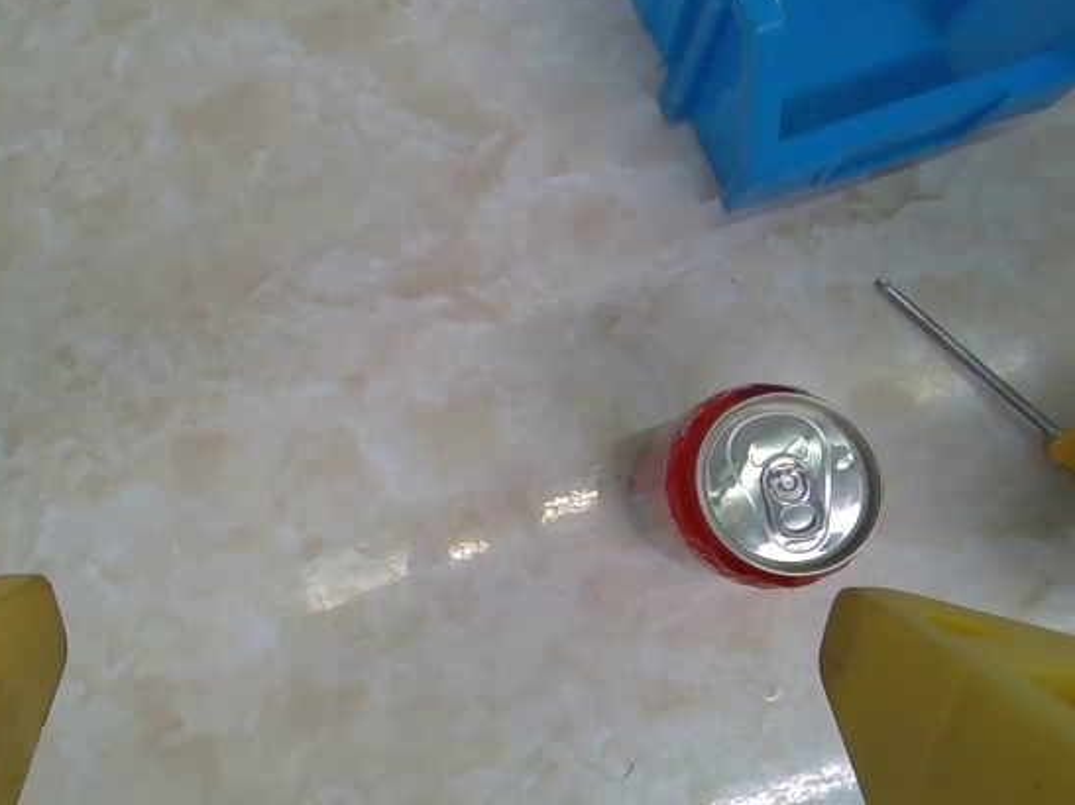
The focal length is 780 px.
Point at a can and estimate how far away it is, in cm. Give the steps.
Position in the image: (765, 476)
Opposite edges: (698, 556), (834, 406)
Size in the image = √((834 - 698)² + (556 - 406)²) = 202 px
Physical size ≈ 6.2 cm
Depth = focal length × physical size / size in the image = 780 × 6.2 / 202 = 23.9 cm
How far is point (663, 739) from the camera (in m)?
0.322
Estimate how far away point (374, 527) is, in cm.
35.2
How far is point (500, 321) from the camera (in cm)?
36.8
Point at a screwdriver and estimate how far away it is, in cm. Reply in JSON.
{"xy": [1062, 442], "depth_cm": 32.3}
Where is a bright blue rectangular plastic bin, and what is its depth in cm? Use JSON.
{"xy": [848, 14], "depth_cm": 38.3}
